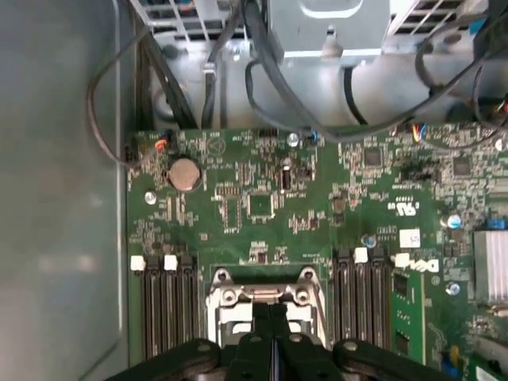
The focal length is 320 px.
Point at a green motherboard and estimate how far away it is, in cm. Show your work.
Position in the image: (263, 205)
Edge pixels: (128, 253), (474, 253)
Apparent span = 474 - 128 = 346 px
Physical span ≈ 22.5 cm
Distance from the camera = focal length × physical span / apparent span = 320 × 22.5 / 346 = 20.8 cm
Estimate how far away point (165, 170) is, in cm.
20.1
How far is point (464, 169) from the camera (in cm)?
20.3
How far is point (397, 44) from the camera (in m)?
0.22
